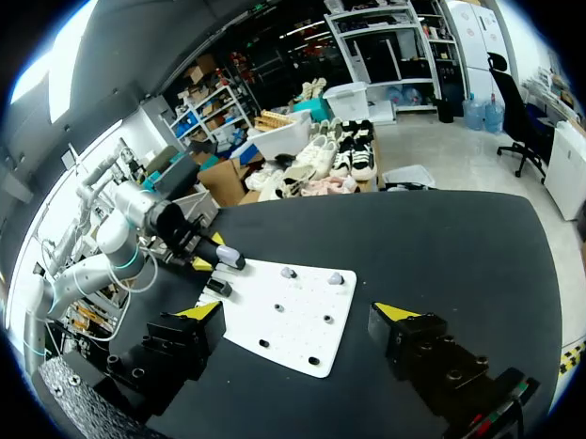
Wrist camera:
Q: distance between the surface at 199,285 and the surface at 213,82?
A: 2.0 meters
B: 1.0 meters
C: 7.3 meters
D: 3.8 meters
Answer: D
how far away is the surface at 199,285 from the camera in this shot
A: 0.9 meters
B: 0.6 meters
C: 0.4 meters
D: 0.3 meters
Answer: C
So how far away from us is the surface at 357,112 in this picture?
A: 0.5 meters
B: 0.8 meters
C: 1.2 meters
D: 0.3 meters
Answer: C
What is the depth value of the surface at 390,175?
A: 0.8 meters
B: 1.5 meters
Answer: B
